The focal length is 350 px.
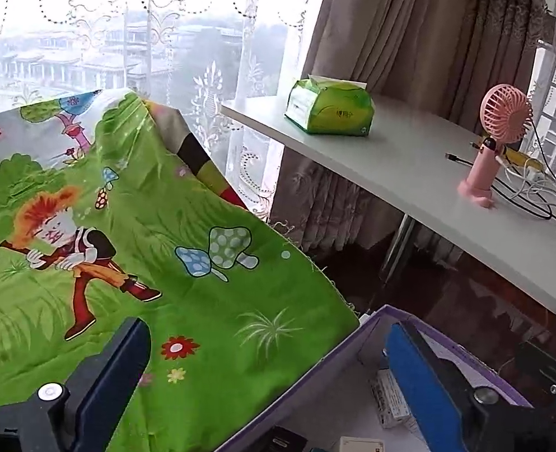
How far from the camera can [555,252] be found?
39.3 cm

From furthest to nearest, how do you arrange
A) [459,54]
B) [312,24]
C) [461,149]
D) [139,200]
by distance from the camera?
[459,54]
[312,24]
[461,149]
[139,200]

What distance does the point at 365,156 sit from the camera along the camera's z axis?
52.1 centimetres

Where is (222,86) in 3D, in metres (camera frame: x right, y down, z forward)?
(-0.126, -0.322, 0.745)

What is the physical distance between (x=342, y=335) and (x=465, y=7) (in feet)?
4.138

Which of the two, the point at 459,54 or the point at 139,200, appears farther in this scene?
the point at 459,54

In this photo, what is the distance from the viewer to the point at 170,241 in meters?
0.380

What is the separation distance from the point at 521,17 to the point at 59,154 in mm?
1408

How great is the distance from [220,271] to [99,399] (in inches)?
12.19

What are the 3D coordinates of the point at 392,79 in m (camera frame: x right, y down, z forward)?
(0.375, -0.475, 1.009)

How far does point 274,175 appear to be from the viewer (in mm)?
1028

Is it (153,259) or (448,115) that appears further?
(448,115)

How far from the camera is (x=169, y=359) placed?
0.955 feet

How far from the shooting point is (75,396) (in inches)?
2.71

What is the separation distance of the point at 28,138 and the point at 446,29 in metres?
1.193

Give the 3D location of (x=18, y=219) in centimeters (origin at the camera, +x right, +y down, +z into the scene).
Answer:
(-36.9, -1.0, 39.2)

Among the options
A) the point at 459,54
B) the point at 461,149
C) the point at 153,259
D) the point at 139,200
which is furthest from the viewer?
the point at 459,54

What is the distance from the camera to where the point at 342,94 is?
0.548 m

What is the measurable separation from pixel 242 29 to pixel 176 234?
53.4 cm

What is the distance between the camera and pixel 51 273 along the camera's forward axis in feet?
1.129

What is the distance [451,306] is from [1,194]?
1.604 m

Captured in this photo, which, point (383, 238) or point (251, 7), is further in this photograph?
point (383, 238)

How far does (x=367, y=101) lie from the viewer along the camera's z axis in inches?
22.75
